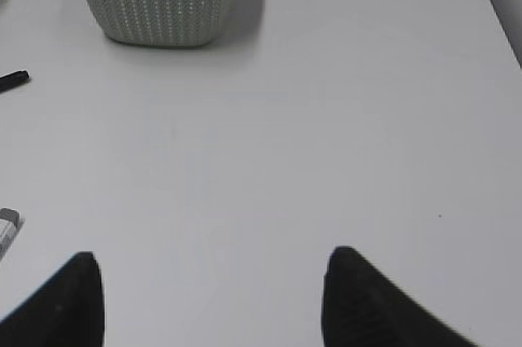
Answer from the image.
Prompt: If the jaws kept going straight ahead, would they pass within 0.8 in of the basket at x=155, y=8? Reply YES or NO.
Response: NO.

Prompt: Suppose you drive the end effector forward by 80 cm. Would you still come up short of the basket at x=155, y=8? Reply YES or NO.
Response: NO.

